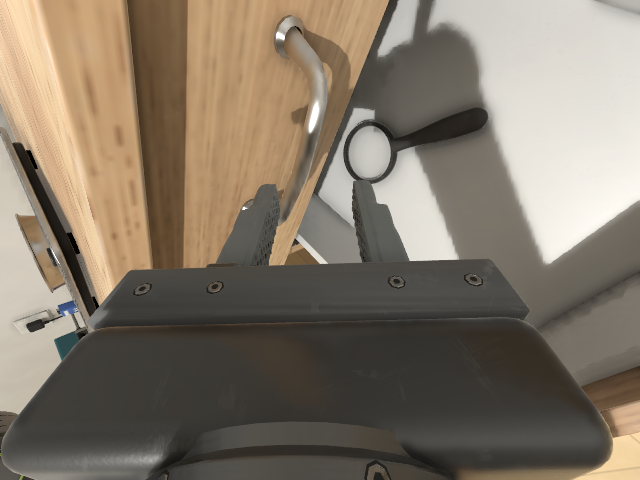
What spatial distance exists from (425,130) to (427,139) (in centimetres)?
1.0

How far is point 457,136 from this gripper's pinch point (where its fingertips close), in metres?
0.22

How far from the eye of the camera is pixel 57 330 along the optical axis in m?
1.04

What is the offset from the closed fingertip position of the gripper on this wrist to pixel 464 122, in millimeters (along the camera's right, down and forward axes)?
(155, -97, 115)

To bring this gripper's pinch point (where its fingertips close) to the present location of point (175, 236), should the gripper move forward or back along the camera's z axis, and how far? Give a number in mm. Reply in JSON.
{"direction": "forward", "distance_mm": 34}

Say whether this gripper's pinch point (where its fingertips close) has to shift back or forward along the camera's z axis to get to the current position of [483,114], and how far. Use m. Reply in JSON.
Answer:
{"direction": "forward", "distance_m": 0.104}

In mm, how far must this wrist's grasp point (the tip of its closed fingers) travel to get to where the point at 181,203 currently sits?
94

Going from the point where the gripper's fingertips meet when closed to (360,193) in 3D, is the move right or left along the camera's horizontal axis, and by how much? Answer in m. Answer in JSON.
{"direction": "right", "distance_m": 0.025}

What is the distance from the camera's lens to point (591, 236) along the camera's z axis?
25.1 cm

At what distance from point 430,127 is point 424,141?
0.053 feet

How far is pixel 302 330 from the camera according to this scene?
0.06 m

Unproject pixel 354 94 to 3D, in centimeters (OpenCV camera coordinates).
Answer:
(4.9, -20.5, 36.9)

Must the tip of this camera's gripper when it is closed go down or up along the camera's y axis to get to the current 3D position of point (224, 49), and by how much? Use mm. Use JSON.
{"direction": "up", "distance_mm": 71}

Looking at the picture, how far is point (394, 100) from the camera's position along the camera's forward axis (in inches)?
13.19

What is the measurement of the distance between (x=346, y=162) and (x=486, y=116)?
184mm

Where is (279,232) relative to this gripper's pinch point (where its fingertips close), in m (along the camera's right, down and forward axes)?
(-0.043, 0.018, 0.137)

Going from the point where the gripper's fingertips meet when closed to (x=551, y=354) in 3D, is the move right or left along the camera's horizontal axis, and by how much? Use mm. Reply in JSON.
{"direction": "right", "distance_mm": 50}

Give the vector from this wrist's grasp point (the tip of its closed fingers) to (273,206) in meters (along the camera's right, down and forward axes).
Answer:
(-0.023, 0.008, -0.017)

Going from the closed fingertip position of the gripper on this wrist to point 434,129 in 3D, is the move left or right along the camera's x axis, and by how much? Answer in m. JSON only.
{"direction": "right", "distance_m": 0.134}

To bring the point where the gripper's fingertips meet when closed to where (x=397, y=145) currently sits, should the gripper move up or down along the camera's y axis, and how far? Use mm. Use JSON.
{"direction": "up", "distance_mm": 94}
